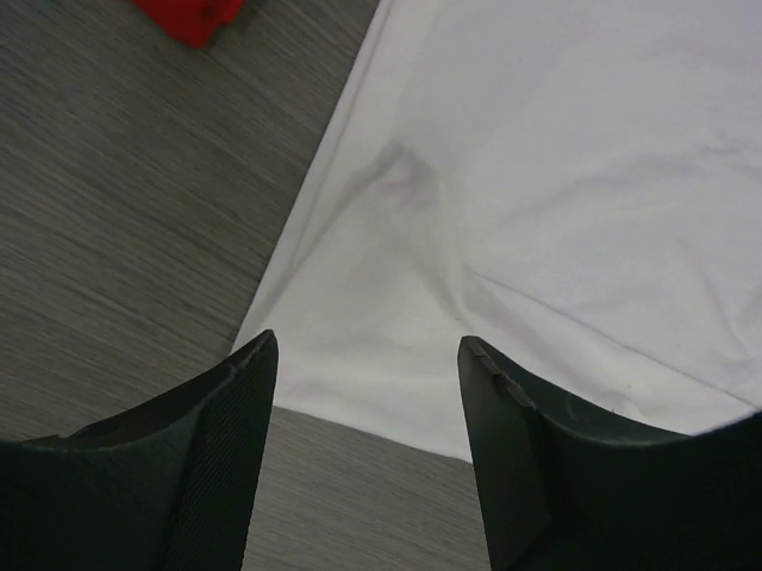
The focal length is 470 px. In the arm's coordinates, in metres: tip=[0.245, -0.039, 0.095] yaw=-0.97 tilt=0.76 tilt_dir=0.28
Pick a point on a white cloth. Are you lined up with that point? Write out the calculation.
White cloth: pixel (532, 181)
Where the gripper would land if lowered vertically: (323, 299)
Offset right in the picture ~ 0.110 m
Offset up in the picture ~ 0.058 m
Picture right, in the arm's axes = (cos(yaw), sin(yaw)) = (cos(-0.97), sin(-0.97)) = (0.565, -0.825)
Picture up, in the arm's axes = (-sin(yaw), cos(yaw)) = (0.825, 0.565)
Move = offset right * picture right + offset up * picture up = 0.110 * (0.565, -0.825) + 0.058 * (0.825, 0.565) = (0.110, -0.058) m
New position = tip + move = (0.245, -0.039) + (0.110, -0.058) = (0.355, -0.097) m
Length of the move = sqrt(0.110**2 + (-0.058)**2) = 0.124 m
Lined up (within 0.02 m)? 0.124 >= 0.02, so no
